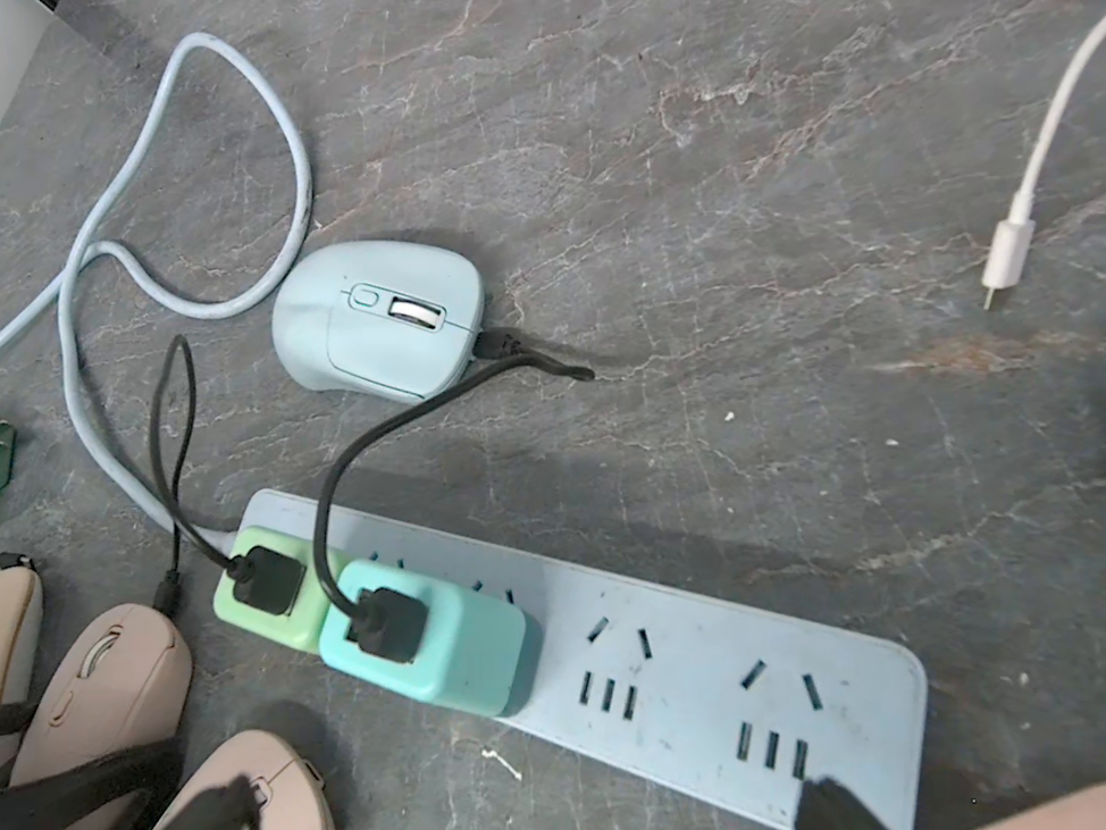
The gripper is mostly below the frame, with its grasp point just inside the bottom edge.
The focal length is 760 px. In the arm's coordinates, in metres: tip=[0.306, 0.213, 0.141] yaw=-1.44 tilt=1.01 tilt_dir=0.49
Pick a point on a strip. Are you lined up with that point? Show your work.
Strip: pixel (692, 688)
Where the gripper would land if lowered straight down: (744, 809)
Offset right in the picture ≈ -0.010 m
Offset up in the picture ≈ 0.024 m
Picture right, in the arm's axes = (cos(yaw), sin(yaw)) = (cos(-1.44), sin(-1.44)) = (0.130, -0.991)
Picture up, in the arm's axes = (-sin(yaw), cos(yaw)) = (0.991, 0.130)
Move = offset right · picture right + offset up · picture up = -0.010 · (0.130, -0.991) + 0.024 · (0.991, 0.130) = (0.022, 0.013) m
Target = tip + move = (0.306, 0.213) + (0.022, 0.013) = (0.328, 0.226) m
Length of the move = √(0.022² + 0.013²) = 0.026 m
Lined up (within 0.02 m)? 0.026 ≥ 0.02, so no
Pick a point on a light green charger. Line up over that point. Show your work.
Light green charger: pixel (283, 626)
Where the gripper would land if lowered straight down: (744, 809)
Offset right in the picture ≈ -0.103 m
Offset up in the picture ≈ 0.038 m
Picture right, in the arm's axes = (cos(yaw), sin(yaw)) = (cos(-1.44), sin(-1.44)) = (0.130, -0.991)
Picture up, in the arm's axes = (-sin(yaw), cos(yaw)) = (0.991, 0.130)
Move = offset right · picture right + offset up · picture up = -0.103 · (0.130, -0.991) + 0.038 · (0.991, 0.130) = (0.024, 0.107) m
Target = tip + move = (0.306, 0.213) + (0.024, 0.107) = (0.330, 0.320) m
Length of the move = √(0.024² + 0.107²) = 0.110 m
Lined up before the move (within 0.02 m)? 0.110 ≥ 0.02, so no
